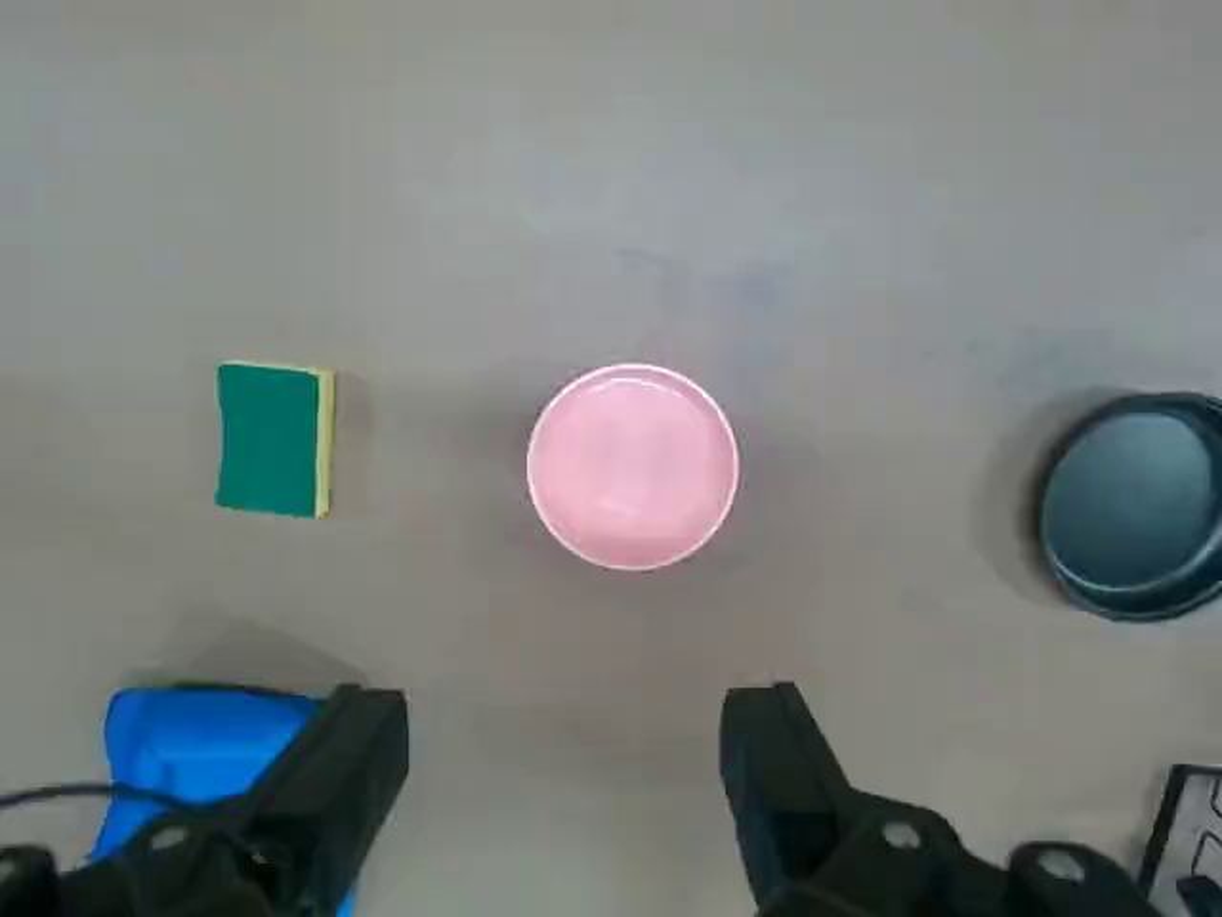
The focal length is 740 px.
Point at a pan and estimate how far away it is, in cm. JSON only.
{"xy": [1137, 507], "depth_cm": 52.9}
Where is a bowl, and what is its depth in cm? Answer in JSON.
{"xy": [634, 467], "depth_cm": 51.1}
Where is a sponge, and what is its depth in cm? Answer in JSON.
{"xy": [273, 442], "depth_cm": 50.0}
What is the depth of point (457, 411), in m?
0.519
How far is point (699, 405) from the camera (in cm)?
48.1
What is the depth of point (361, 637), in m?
0.556
